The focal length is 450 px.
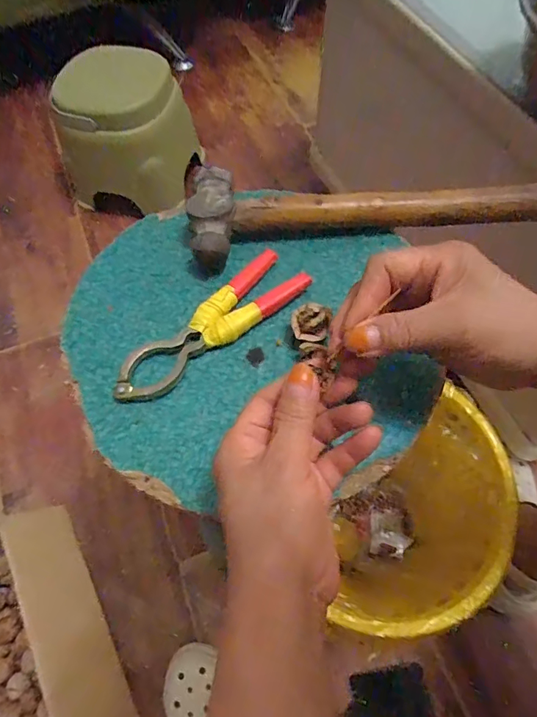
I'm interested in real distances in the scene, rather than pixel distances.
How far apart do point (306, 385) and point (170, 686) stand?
52.9 centimetres

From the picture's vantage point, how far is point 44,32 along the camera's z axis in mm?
1082

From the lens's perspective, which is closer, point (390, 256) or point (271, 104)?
point (390, 256)

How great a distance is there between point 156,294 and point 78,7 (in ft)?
3.641

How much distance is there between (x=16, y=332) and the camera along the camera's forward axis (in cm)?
87.5

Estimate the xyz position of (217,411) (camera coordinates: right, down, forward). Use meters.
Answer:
(-0.035, 0.037, 0.312)

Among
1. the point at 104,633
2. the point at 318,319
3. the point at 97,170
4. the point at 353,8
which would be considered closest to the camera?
the point at 318,319

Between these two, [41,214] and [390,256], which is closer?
[390,256]

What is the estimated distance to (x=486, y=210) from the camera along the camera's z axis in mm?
369

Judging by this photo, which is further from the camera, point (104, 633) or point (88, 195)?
point (88, 195)

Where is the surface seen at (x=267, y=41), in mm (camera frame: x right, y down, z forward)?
(-3, -953, 1352)

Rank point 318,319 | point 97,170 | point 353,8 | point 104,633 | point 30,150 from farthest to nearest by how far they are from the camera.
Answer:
point 30,150
point 97,170
point 353,8
point 104,633
point 318,319

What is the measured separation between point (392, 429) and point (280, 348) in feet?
0.321

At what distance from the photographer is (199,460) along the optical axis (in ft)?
0.964

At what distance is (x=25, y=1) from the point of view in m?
1.025

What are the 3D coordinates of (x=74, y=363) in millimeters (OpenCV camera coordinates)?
(-143, 4, 331)

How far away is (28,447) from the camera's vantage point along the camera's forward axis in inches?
30.96

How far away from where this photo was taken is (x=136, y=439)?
30.2 centimetres

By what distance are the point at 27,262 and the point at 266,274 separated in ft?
2.663

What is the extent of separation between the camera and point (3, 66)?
109.0cm

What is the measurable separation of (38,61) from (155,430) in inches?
48.28

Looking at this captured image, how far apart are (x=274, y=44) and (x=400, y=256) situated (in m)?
1.413

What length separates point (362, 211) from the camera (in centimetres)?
37.2
